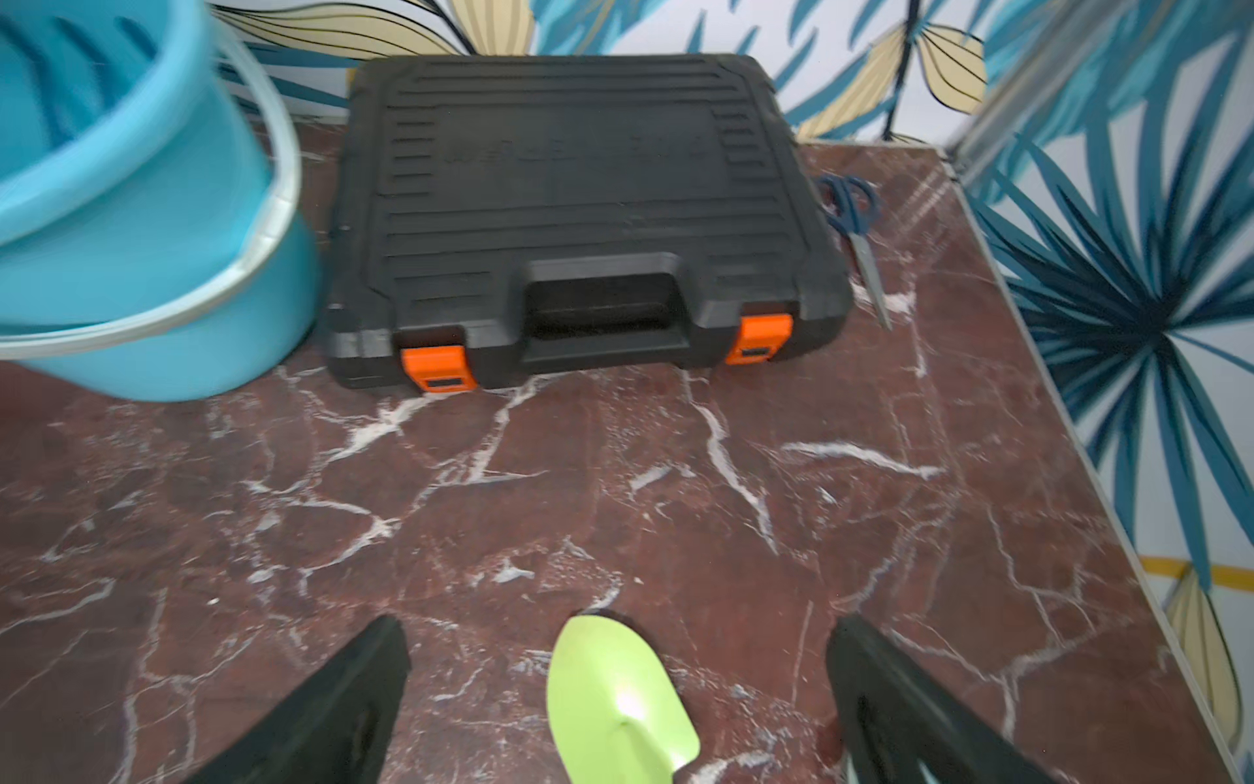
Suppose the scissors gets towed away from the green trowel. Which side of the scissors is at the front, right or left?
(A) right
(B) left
A
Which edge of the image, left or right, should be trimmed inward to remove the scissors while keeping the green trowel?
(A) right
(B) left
A
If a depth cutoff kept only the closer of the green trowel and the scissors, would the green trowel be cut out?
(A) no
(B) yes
A
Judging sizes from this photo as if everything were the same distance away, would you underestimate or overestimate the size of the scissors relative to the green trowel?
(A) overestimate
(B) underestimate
B
